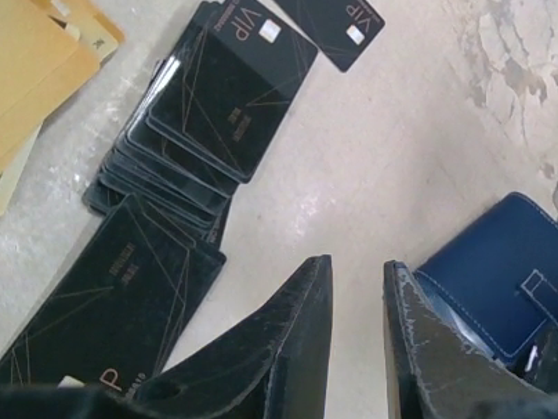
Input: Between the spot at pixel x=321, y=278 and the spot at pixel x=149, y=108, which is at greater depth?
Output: the spot at pixel x=149, y=108
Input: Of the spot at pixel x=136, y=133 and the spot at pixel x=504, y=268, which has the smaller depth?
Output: the spot at pixel x=136, y=133
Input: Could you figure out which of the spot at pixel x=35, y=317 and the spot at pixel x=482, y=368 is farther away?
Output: the spot at pixel x=35, y=317
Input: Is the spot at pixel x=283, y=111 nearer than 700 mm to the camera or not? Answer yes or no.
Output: yes
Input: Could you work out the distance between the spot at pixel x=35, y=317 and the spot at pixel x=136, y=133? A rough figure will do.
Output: roughly 84 mm
